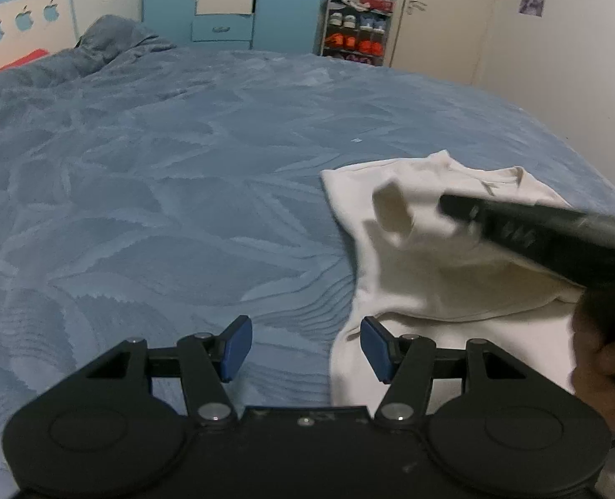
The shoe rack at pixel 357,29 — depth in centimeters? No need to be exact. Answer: The camera is 179 cm from the shoe rack at pixel 357,29.
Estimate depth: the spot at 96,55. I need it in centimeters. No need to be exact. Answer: It's about 64 cm away.
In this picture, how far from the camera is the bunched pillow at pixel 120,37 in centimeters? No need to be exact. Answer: Depth: 67 cm.
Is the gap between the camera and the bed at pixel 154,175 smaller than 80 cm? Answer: Yes
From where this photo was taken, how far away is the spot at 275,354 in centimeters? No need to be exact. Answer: Approximately 20 cm.
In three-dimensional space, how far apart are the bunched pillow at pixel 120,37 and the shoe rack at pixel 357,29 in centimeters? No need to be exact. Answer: The distance is about 172 cm.
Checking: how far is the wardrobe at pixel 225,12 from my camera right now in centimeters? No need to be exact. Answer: Depth: 141 cm.
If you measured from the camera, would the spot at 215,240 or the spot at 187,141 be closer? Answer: That would be the spot at 215,240.
